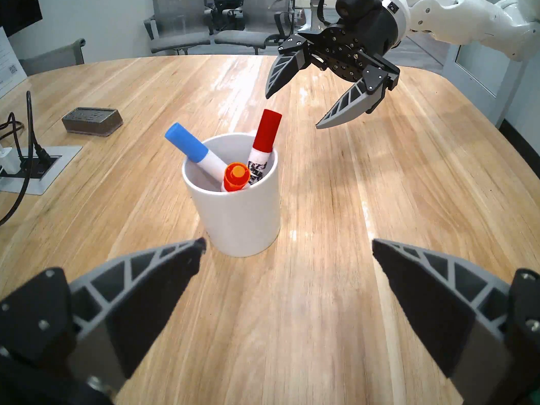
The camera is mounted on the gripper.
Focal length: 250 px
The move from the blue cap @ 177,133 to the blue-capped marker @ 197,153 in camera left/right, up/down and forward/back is 1.1 centimeters to the right, 1.3 centimeters down and 1.3 centimeters forward.
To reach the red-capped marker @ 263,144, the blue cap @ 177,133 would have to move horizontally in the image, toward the right.
